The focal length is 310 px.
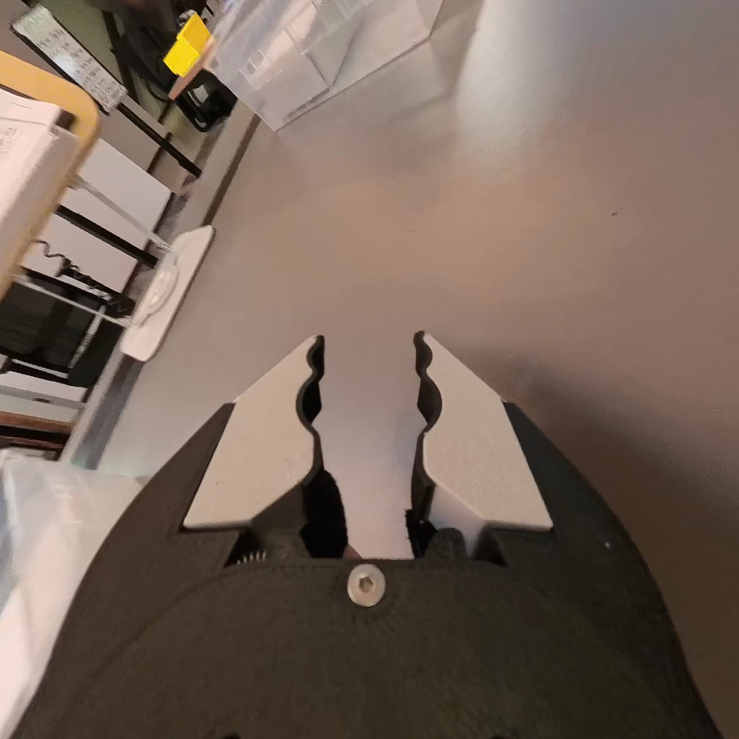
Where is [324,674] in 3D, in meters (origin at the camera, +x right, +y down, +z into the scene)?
(-0.006, 0.040, 0.041)

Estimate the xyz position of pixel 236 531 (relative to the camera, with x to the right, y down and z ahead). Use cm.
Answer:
(-2.6, 3.2, 6.1)

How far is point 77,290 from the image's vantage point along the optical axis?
1.74 metres

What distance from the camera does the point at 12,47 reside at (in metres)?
4.32

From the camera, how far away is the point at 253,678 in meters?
0.04

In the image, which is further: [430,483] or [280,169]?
[280,169]

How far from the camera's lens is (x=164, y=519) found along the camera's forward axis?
0.06 meters

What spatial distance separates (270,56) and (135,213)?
15.465 feet

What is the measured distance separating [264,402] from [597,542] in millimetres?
85

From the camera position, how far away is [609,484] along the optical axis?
116mm

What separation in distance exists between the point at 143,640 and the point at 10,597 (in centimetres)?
40.7

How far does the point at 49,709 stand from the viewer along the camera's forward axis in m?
0.04

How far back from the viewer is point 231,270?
1.258ft

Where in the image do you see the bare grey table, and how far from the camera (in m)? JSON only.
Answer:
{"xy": [520, 239], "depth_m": 0.172}

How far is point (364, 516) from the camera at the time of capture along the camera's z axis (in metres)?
0.17

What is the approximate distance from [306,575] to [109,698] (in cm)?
2.6

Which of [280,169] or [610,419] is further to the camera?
[280,169]

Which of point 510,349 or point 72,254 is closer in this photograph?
point 510,349
